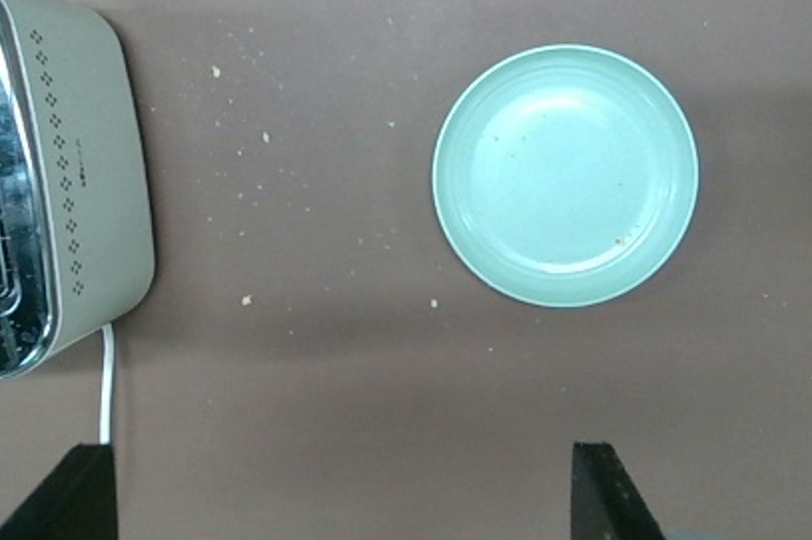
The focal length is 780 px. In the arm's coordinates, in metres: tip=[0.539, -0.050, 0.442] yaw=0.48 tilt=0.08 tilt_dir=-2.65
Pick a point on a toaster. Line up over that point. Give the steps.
Toaster: pixel (0, 88)
Where the gripper would land: (427, 196)
Gap right in the picture: about -0.235 m
Gap up in the picture: about 0.087 m
Picture right, in the arm's axes = (cos(yaw), sin(yaw)) = (cos(0.48), sin(0.48)) = (0.887, 0.462)
Picture up, in the arm's axes = (-sin(yaw), cos(yaw)) = (-0.462, 0.887)
Move = gap right * picture right + gap up * picture up = -0.235 * (0.887, 0.462) + 0.087 * (-0.462, 0.887) = (-0.249, -0.031) m
Goal = tip + move = (0.539, -0.050) + (-0.249, -0.031) = (0.290, -0.081) m
Distance to move = sqrt((-0.249)^2 + (-0.031)^2) = 0.251 m
Lined up already (within 0.02 m)? 0.251 >= 0.02, so no
